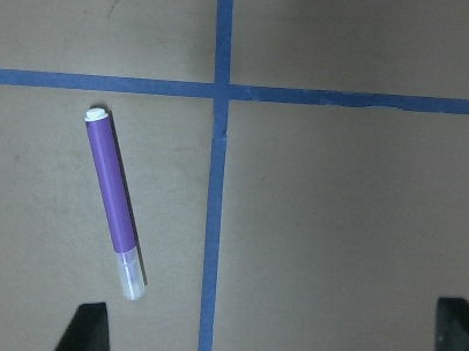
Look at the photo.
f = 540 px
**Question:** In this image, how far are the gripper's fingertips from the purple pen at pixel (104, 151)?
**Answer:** approximately 8.2 in

